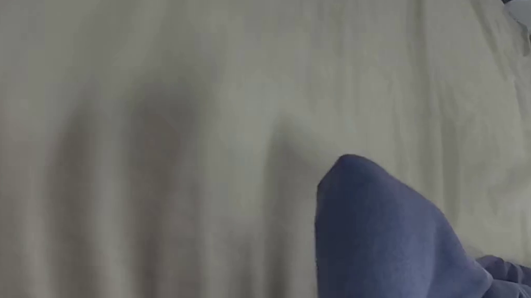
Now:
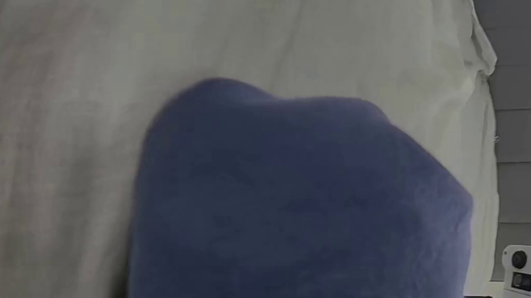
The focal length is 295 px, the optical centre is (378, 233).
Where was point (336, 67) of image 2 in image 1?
[475, 190]
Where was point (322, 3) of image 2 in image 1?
[464, 156]
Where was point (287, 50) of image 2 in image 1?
[457, 191]
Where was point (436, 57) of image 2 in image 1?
[527, 148]
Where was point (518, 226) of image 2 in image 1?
out of view
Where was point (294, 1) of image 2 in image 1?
[454, 163]
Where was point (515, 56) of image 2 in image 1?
out of view
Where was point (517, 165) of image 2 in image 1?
out of view
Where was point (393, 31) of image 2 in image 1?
[497, 148]
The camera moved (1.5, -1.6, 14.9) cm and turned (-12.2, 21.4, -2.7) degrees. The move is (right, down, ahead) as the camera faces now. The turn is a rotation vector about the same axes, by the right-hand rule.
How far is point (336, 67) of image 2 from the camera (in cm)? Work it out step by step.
Same point in image 1: (475, 190)
Lens distortion: too large to triangulate
Estimated depth ≈ 13.8 cm
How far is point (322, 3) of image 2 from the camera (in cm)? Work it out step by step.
Same point in image 1: (464, 156)
Lens distortion: too large to triangulate
Estimated depth ≈ 12.1 cm
